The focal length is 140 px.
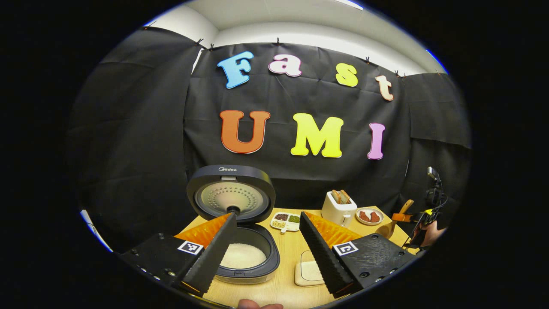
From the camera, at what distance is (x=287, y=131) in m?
0.835

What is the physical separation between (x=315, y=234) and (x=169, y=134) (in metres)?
0.882

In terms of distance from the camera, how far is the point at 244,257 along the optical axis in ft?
1.010

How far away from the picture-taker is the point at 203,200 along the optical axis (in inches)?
11.97

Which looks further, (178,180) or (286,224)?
(178,180)

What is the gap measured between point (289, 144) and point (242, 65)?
2.398 feet

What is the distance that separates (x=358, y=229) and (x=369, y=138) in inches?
26.03

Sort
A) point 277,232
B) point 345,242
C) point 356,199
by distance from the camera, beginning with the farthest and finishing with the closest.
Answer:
point 356,199
point 277,232
point 345,242

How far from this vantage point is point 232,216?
13.1cm

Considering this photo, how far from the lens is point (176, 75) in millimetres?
549

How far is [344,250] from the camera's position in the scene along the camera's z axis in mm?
58

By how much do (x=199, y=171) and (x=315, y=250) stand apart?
26.8cm

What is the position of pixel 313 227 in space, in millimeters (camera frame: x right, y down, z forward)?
(35, 72, 104)

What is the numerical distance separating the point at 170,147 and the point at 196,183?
620mm

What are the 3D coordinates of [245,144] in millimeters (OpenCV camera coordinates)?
(-176, -83, 839)

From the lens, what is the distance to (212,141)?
2.685 ft

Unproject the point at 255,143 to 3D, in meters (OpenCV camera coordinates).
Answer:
(-0.114, -0.091, 0.840)

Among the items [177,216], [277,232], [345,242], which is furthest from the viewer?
[177,216]

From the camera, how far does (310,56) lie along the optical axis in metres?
0.722

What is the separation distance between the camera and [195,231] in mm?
88

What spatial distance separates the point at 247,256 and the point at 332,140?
839mm

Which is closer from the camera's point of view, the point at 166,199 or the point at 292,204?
the point at 166,199
